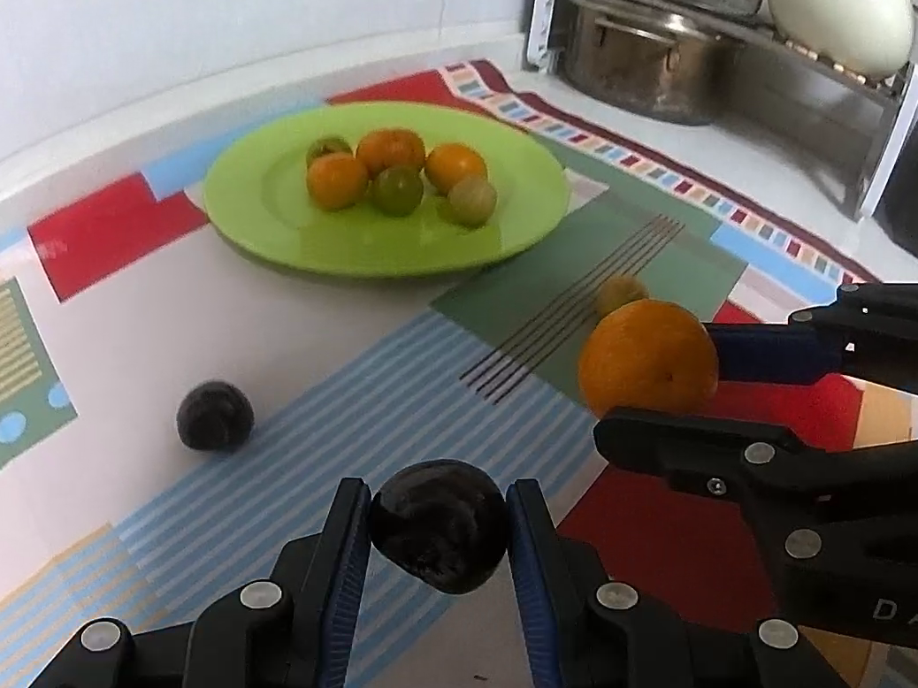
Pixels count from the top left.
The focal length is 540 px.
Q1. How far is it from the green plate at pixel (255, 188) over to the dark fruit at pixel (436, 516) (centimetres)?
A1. Roughly 25.8 cm in a straight line.

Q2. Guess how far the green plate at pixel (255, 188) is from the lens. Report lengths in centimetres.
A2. It's 30.0 cm away.

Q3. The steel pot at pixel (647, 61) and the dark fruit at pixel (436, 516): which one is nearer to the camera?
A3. The dark fruit is closer to the camera.

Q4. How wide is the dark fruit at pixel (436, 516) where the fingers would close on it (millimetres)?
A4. Maybe 30 mm.

